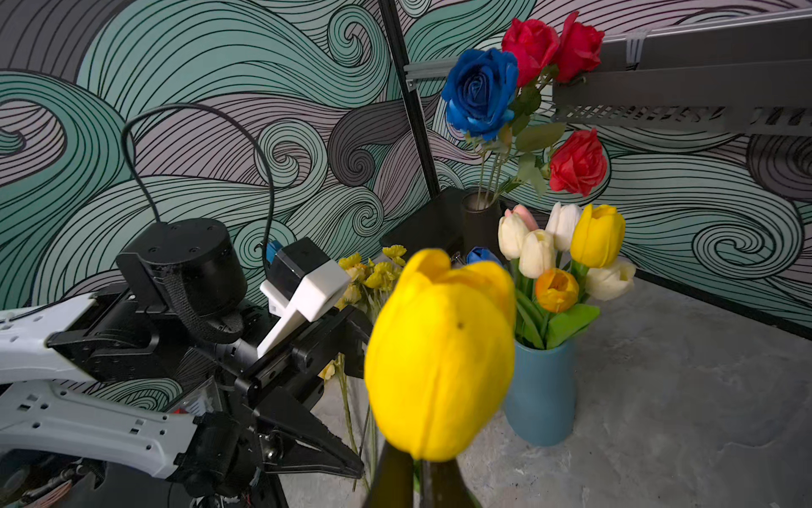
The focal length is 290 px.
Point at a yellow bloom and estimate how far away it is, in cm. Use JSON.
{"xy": [556, 286], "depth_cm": 23.0}
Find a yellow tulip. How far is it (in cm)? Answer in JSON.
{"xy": [429, 424], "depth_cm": 6.3}
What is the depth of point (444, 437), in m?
0.063
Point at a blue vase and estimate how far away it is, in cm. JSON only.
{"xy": [539, 401], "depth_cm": 34.8}
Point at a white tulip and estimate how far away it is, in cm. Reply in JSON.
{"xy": [537, 260], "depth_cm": 25.5}
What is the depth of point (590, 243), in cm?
21.1
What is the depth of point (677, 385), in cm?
43.2
